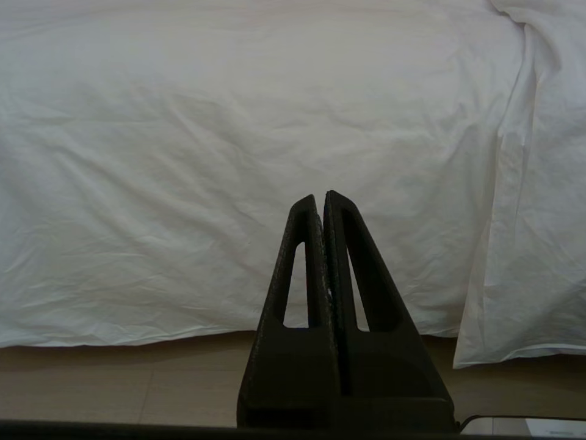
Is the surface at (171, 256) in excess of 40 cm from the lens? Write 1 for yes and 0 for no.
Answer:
1
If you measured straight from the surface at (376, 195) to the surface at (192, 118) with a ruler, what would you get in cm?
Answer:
26.0
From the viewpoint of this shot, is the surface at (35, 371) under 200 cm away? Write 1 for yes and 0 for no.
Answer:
1
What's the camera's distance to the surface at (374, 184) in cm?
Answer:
52.7
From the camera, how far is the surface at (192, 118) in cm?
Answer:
51.2
